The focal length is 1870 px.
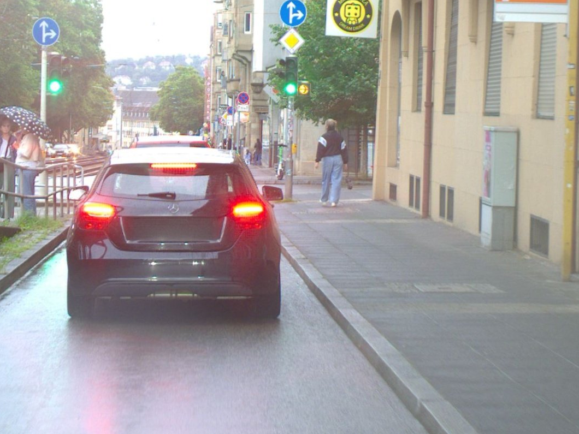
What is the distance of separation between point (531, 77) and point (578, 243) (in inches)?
150

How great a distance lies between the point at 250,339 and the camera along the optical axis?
1431 cm

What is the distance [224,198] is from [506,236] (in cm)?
896

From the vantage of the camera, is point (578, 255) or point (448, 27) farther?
point (448, 27)

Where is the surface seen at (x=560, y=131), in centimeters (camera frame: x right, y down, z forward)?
(310, -98, 2158)

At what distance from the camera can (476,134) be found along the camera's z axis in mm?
28175

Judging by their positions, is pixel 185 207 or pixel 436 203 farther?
pixel 436 203

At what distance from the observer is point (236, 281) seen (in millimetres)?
14715

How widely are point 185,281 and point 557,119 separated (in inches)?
342

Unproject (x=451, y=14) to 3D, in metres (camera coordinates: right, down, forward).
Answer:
(2.69, -3.34, 31.13)

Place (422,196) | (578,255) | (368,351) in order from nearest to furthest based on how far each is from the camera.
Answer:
1. (368,351)
2. (578,255)
3. (422,196)

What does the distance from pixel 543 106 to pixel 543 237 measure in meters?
1.56

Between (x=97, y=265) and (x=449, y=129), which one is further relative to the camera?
(x=449, y=129)

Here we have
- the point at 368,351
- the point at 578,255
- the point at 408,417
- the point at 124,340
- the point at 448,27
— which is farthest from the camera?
the point at 448,27

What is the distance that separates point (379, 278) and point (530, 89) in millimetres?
5780

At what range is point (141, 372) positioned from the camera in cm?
1230

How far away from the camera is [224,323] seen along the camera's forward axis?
14.9 metres

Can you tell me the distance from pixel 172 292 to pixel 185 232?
49cm

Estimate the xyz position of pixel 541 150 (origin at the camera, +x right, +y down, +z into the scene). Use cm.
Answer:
(302, -79, 2257)

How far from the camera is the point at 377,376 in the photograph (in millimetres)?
12134

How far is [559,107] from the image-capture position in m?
22.0

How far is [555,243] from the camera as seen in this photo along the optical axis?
22.2 m

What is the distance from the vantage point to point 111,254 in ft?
48.4
